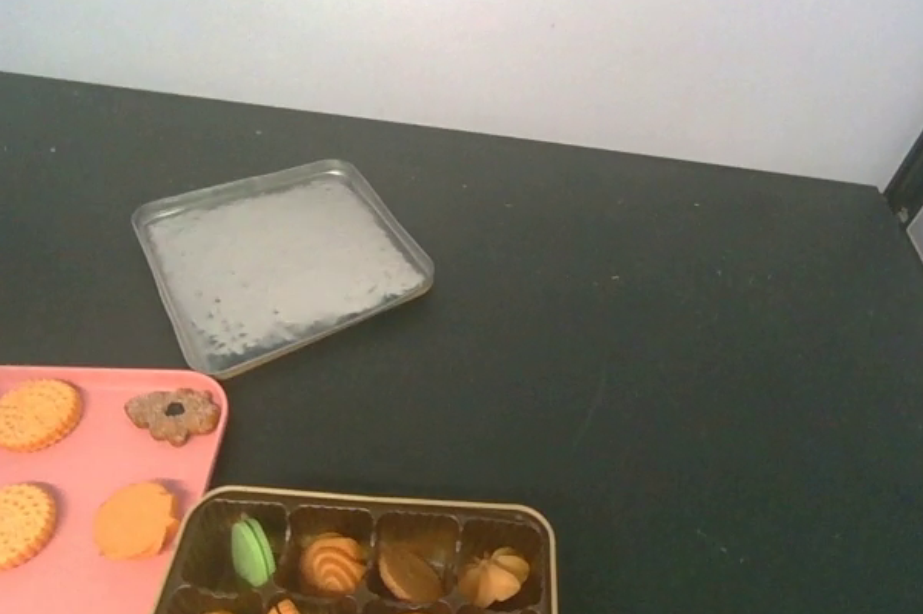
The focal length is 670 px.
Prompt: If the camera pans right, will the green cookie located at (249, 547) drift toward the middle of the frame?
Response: no

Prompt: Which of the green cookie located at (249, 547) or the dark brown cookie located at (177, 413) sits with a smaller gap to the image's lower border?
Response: the green cookie

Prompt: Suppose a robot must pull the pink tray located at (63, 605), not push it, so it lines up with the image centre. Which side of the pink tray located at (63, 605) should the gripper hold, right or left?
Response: right

